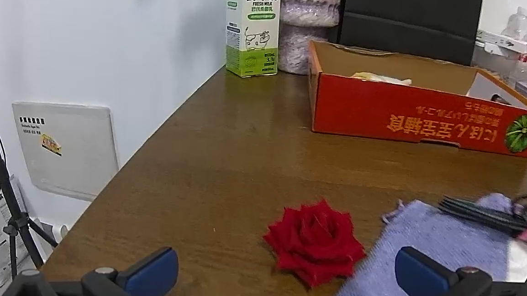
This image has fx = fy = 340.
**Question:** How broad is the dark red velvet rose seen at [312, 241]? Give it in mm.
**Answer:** Roughly 51 mm.

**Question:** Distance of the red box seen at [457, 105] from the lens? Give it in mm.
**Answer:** Depth: 364 mm.

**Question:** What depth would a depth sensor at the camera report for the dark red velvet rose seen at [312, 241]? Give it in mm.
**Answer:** Around 200 mm.

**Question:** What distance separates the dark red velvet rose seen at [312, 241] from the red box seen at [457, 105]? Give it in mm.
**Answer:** Around 274 mm, point to point.

